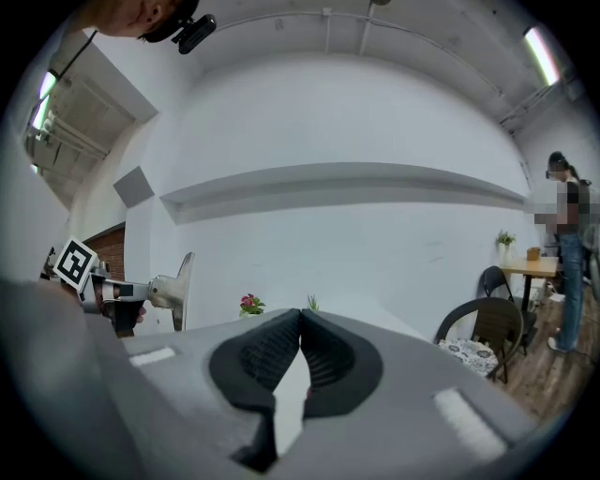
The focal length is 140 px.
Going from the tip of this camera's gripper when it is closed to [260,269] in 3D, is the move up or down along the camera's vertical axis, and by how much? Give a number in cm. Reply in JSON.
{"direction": "down", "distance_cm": 10.9}

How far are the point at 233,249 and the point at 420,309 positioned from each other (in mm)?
1168

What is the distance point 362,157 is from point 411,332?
0.773m

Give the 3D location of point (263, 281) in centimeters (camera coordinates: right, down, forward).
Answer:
(-19.8, 22.6, 71.6)

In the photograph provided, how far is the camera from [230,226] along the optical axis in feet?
2.474

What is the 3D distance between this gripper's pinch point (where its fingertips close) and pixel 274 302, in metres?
0.674

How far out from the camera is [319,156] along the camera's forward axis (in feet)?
1.992

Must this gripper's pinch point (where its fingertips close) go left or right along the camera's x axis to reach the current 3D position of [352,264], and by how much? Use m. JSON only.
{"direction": "right", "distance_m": 0.276}

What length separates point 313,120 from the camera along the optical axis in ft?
2.095

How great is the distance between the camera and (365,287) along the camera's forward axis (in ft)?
2.280

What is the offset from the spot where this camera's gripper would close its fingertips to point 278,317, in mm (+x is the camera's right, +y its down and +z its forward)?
(-10, 5, -11)

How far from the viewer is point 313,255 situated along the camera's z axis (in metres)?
0.722

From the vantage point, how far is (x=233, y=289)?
716 mm

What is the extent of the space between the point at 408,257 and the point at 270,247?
782 millimetres

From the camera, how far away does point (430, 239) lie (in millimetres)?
706

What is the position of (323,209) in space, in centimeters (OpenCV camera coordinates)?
(12.0, -15.9, 74.7)

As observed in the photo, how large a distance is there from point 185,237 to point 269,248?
22.91 inches

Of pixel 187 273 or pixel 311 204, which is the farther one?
pixel 311 204

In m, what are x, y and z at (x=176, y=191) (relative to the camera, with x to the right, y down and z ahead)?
(-0.712, -0.270, 0.632)

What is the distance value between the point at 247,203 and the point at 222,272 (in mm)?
413

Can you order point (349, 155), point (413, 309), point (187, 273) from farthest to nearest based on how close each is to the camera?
point (413, 309) → point (349, 155) → point (187, 273)

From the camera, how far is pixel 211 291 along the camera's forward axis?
719 millimetres

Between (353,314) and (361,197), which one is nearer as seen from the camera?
(353,314)

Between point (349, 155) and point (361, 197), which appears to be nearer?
point (349, 155)

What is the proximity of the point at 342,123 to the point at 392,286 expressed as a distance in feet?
3.090

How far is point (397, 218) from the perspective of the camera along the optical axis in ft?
2.388

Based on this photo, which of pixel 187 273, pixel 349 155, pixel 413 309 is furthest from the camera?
pixel 413 309
